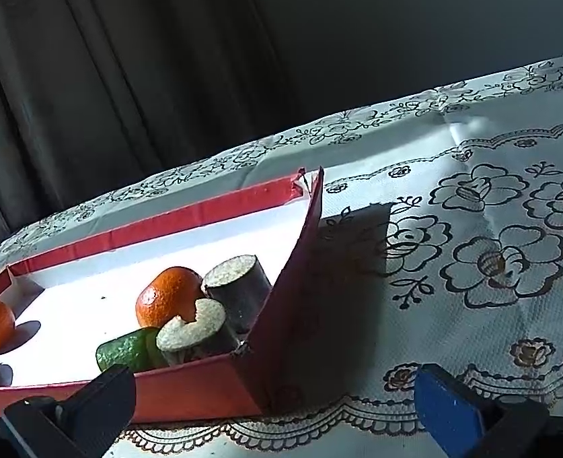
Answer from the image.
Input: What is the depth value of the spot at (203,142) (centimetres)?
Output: 113.7 cm
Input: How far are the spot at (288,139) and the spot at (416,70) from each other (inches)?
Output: 29.4 in
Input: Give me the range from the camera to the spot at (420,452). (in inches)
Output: 6.2 in
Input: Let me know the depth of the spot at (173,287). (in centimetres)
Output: 26.1 cm
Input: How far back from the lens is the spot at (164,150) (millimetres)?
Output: 1042 mm
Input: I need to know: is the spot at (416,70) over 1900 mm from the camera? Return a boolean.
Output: false
